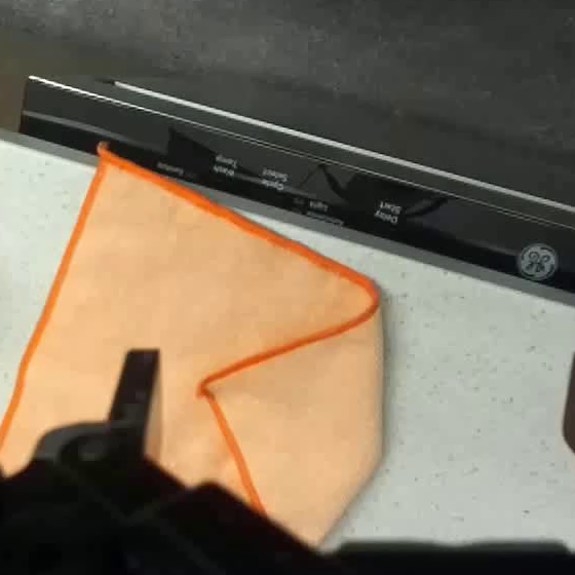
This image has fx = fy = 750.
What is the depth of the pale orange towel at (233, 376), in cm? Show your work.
True span ~ 19.7 cm
Edges: (44, 306), (381, 432)
Span in pixels = sqrt((381 - 44)**2 + (432 - 306)**2) = 360 px
Distance = focal length * true span / span in pixels = 750 * 19.7 / 360 = 41.0 cm
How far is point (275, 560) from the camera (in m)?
0.086
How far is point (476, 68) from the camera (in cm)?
105.6
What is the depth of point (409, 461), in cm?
40.4
